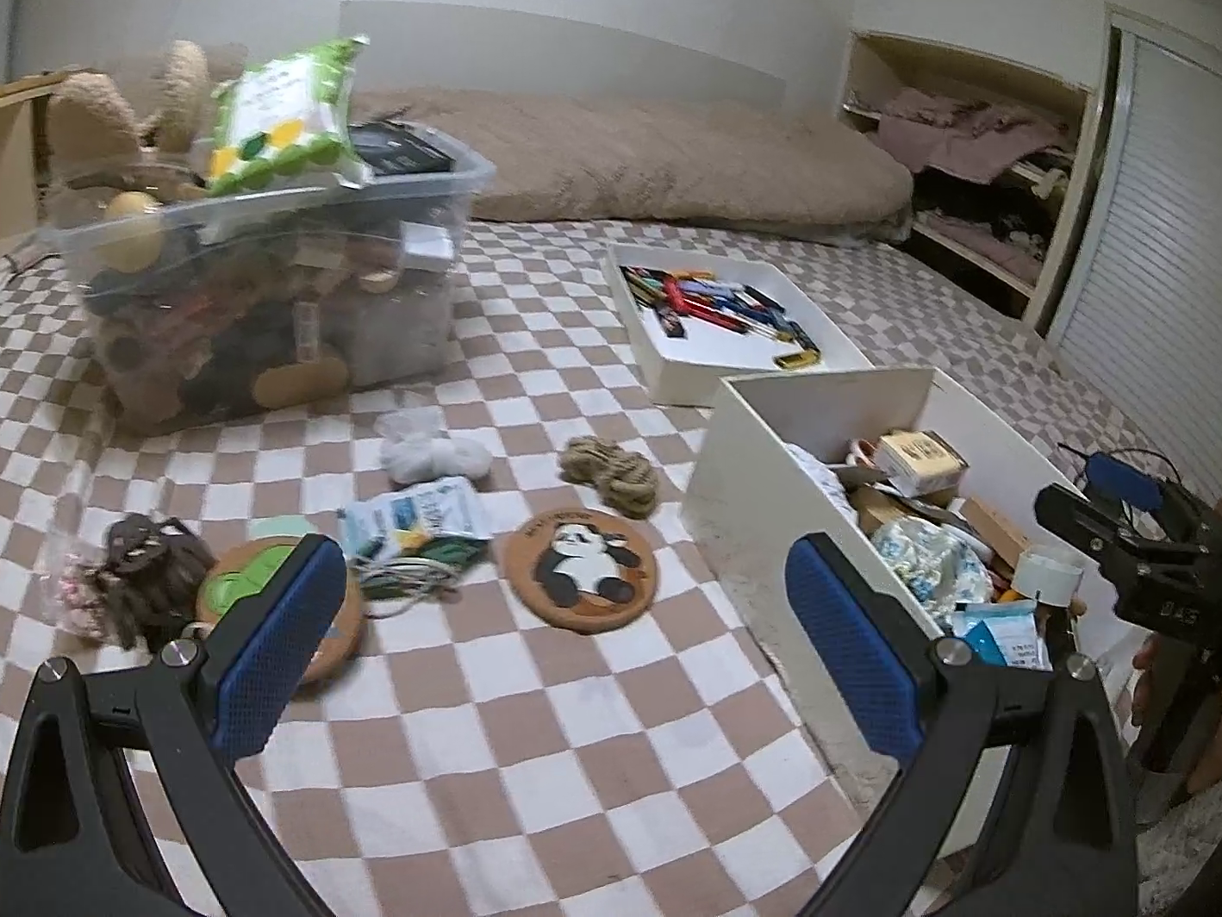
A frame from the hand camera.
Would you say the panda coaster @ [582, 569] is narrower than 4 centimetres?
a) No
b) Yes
a
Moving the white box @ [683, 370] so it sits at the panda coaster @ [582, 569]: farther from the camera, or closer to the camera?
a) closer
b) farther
a
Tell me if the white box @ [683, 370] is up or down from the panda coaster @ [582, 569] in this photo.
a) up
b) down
a
